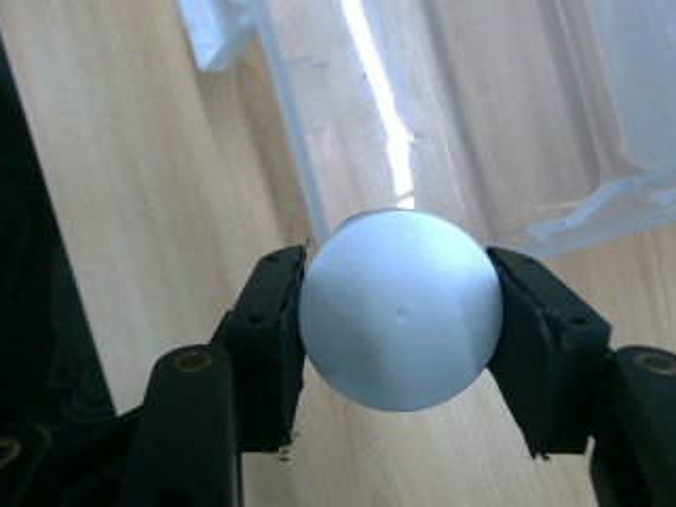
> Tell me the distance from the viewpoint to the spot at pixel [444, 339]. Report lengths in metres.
0.085 metres
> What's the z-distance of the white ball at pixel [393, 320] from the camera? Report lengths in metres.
0.085 metres
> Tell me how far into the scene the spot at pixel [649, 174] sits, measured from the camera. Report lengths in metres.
0.284 metres
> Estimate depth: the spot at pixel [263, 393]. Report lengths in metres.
0.075 metres
